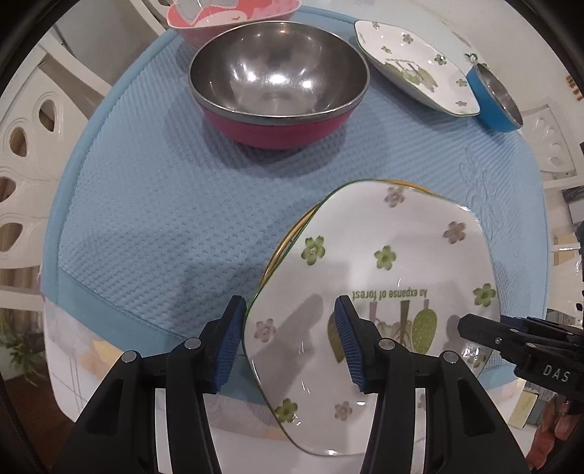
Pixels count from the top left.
Operator: Based on this photo, what's the distance between the floral plate @ (383, 263) and the steel bowl @ (279, 78)?
A. 100.6 cm B. 28.6 cm C. 15.3 cm D. 53.6 cm
Robot: C
Operator: Is the floral plate @ (383, 263) in excess of 30 cm from the lens?
A. No B. Yes
Robot: A
Operator: Quick check: how far is the spot at pixel (202, 250) from the spot at pixel (107, 284)?
A. 12.0 cm B. 5.1 cm C. 7.8 cm
Robot: C
Operator: which of the spot at pixel (431, 166) and the spot at pixel (388, 245) does the camera see from farther away
A. the spot at pixel (388, 245) B. the spot at pixel (431, 166)
Robot: B
Operator: Distance of the steel bowl @ (279, 78) from camera < 10 cm?
A. Yes B. No
Robot: B
Operator: Work out which of the spot at pixel (380, 144) and the spot at pixel (107, 284) is closer to the camera.
A. the spot at pixel (107, 284) B. the spot at pixel (380, 144)
Robot: A
Operator: How far from the camera would you say the spot at pixel (202, 250) is?
A. 12.9 cm B. 25.7 cm C. 6.5 cm D. 3.3 cm
Robot: A
Operator: Could you tell me how far apart the spot at pixel (431, 166) and the spot at pixel (388, 245) really are?
A. 10.3 cm B. 26.0 cm C. 16.4 cm
Robot: A
